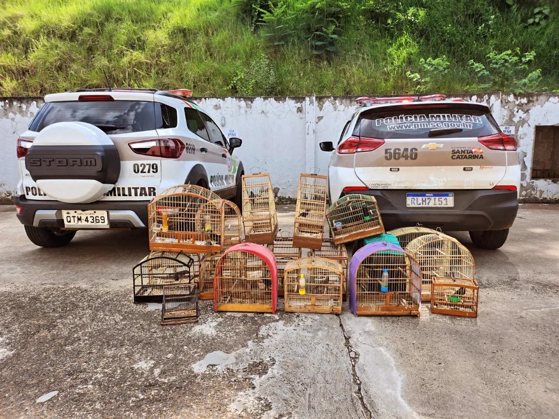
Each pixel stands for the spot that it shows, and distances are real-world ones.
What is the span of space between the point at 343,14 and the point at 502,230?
10.2m

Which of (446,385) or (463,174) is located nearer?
(446,385)

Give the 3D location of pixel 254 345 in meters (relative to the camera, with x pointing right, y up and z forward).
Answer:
(-0.16, -0.88, 2.42)

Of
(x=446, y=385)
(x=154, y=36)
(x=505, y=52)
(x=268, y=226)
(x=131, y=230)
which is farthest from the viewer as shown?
(x=154, y=36)

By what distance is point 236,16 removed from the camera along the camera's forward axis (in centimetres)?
1293

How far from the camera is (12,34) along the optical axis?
12271 millimetres

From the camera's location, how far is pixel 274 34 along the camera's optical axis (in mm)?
11187

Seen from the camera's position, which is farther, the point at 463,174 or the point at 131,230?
the point at 131,230

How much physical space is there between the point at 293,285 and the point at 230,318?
2.05 ft

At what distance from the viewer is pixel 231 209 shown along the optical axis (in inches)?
148

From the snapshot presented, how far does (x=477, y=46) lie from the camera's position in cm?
1142

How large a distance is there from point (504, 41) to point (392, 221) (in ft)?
37.1

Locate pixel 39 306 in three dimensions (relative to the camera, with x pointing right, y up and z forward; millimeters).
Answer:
(-1926, -779, 3013)

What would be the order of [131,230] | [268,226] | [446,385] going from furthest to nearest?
[131,230], [268,226], [446,385]

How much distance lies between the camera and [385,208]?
374 cm

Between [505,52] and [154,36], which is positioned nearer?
[505,52]

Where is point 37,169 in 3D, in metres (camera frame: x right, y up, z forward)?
(-2.33, 0.39, 3.61)

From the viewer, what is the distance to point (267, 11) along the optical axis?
12813 mm

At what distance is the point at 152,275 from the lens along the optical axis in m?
3.35

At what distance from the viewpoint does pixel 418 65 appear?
32.7 feet

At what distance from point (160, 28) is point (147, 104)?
1007 cm

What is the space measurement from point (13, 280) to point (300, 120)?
5919 mm

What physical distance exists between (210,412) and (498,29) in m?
14.5
